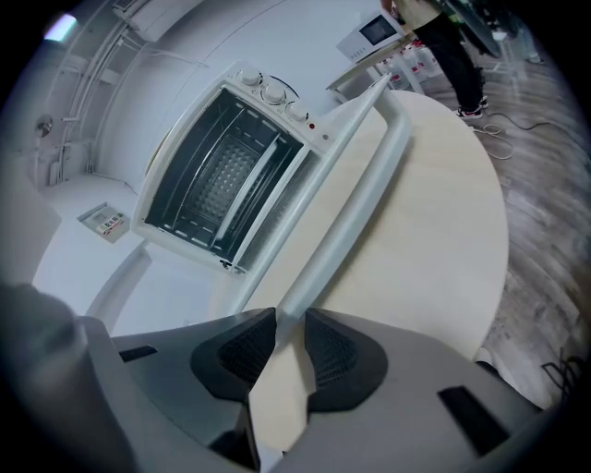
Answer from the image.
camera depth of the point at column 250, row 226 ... 322 millimetres.
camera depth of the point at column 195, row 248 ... 261 millimetres.
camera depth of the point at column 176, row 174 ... 229 millimetres.
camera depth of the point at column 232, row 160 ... 427 millimetres.
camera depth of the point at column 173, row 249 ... 237 millimetres.
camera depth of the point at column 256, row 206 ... 327 millimetres.
